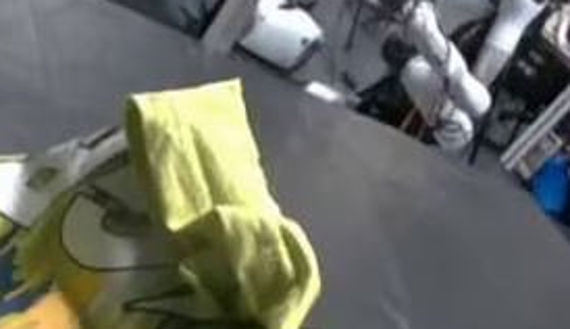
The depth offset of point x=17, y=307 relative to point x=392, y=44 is -207.2cm.
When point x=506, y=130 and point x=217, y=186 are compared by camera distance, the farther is point x=506, y=130.
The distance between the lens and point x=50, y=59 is 44.2cm.
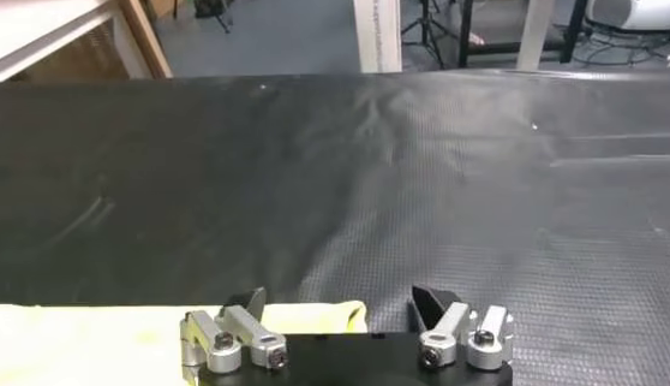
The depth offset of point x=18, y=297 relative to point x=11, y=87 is -30.0cm.
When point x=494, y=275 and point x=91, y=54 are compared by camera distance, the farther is point x=91, y=54.
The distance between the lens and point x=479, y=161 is 32.5cm.
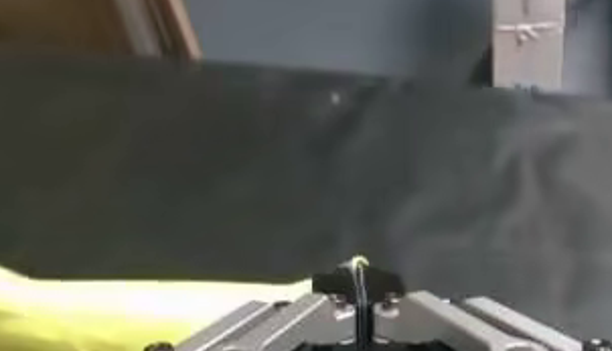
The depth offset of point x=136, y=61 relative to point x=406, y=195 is 16.2cm.
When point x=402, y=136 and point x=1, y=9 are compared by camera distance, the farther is point x=1, y=9.
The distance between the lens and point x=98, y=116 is 49.9cm.
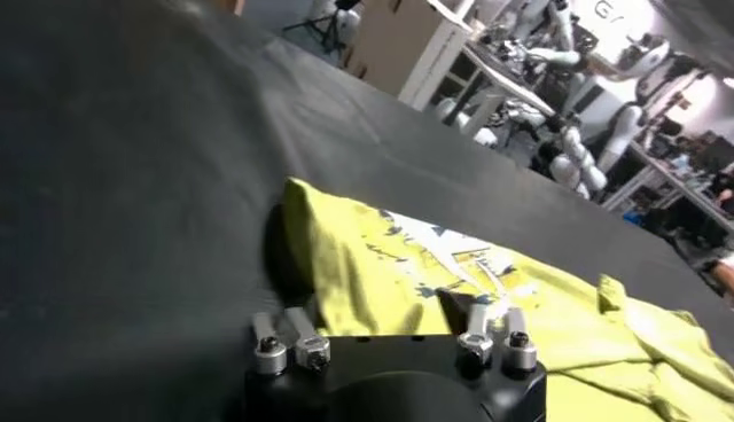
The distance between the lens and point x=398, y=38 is 124.5cm.
